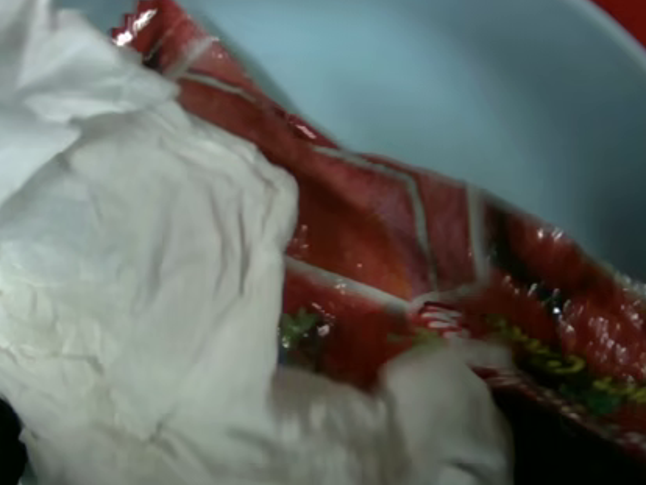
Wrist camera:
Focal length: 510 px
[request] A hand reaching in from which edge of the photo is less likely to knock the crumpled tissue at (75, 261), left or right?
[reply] right
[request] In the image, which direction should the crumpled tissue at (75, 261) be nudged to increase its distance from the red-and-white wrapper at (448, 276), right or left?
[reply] left
